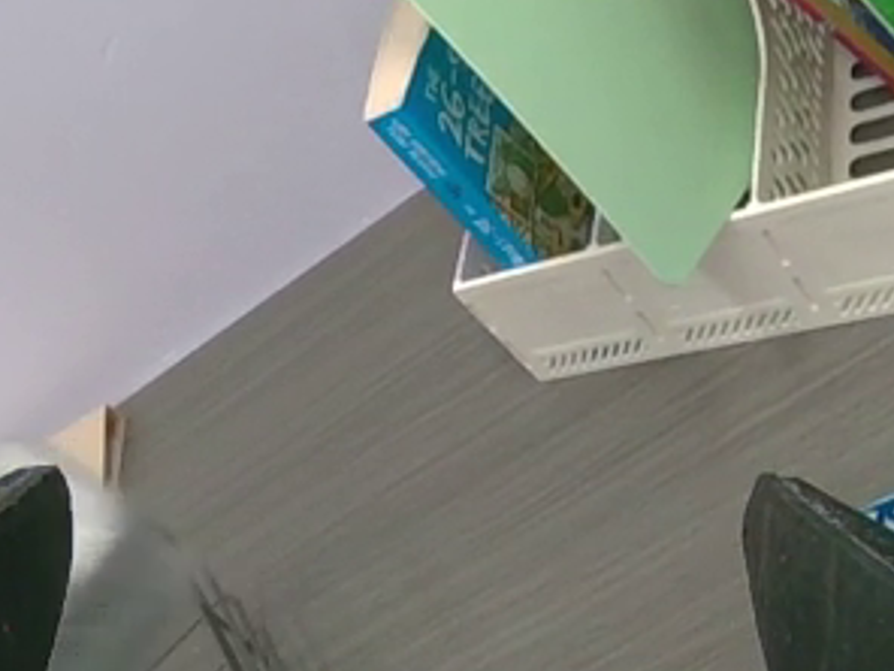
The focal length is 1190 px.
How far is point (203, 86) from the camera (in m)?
0.76
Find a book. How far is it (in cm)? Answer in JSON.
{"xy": [433, 110], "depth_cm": 51.9}
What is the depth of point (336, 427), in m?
0.74
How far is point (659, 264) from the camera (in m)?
0.47
